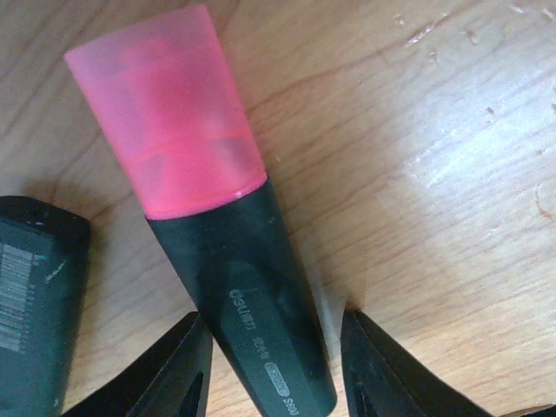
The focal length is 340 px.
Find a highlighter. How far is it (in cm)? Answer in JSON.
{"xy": [155, 80], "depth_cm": 5.7}
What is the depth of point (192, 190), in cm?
6.4
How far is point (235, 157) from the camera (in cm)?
6.4
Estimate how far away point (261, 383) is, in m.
0.09
